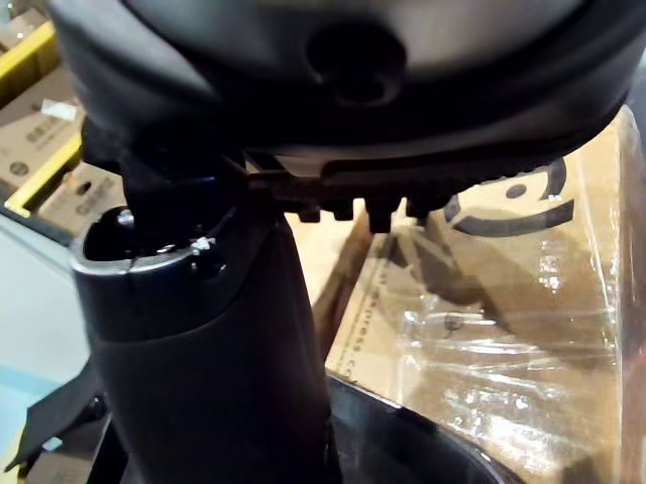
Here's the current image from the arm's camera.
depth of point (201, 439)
Depth: 66 mm.
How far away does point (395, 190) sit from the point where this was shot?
The camera is 78 mm from point (395, 190).
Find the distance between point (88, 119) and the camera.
Around 64 mm.
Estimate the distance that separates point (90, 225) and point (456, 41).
About 81 mm, straight-line.
